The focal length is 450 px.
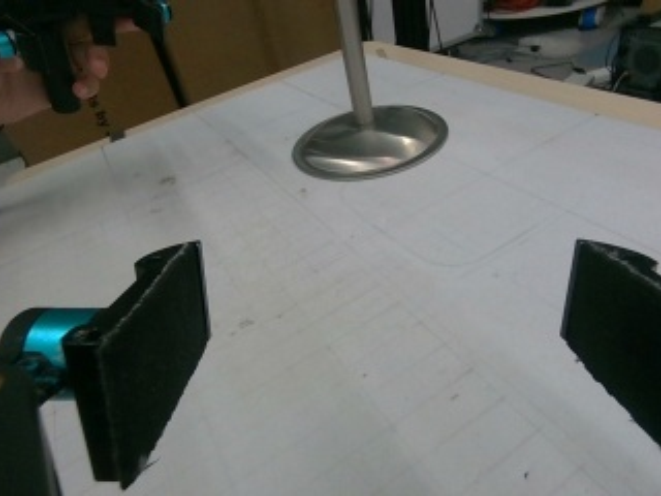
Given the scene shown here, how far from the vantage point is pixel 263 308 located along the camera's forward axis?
27.7 cm

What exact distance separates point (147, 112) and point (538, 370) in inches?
77.55

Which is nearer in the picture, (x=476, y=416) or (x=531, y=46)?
(x=476, y=416)

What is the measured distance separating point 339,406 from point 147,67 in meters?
1.913

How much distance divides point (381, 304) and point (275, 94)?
41.5cm

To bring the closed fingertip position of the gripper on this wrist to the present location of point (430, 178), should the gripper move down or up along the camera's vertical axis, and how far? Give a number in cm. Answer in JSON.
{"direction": "up", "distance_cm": 6.1}

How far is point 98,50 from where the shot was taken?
373 mm

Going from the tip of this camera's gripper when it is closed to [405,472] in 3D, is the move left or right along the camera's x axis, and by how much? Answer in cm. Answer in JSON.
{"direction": "right", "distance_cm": 2.0}

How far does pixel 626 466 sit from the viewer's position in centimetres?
16.8

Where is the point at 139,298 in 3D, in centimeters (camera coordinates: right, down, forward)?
(-3.2, 0.8, 7.5)

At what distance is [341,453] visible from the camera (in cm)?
19.6

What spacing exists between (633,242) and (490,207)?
0.287 feet

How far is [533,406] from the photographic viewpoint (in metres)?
0.194

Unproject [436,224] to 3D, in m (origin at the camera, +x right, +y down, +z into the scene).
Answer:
(0.073, -0.016, 0.307)

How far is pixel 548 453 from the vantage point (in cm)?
17.7

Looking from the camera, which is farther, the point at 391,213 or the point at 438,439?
the point at 391,213

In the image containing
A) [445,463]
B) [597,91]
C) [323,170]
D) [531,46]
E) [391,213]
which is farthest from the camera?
[531,46]

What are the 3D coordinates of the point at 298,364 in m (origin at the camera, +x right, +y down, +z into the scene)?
(-0.017, 0.062, 0.238)

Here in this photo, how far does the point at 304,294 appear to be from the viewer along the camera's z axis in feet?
0.919

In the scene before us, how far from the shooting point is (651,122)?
14.21 inches

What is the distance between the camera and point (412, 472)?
0.602 feet

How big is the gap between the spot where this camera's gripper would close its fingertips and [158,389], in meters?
0.056

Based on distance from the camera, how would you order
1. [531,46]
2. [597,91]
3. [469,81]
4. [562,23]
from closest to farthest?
[597,91], [469,81], [531,46], [562,23]

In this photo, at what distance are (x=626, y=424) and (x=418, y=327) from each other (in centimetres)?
10.0

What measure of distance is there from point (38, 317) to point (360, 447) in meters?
0.156

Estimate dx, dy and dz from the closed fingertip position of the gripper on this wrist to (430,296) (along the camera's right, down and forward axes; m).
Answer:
(0.046, 0.021, 0.144)

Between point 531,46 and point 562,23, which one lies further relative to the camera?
point 562,23
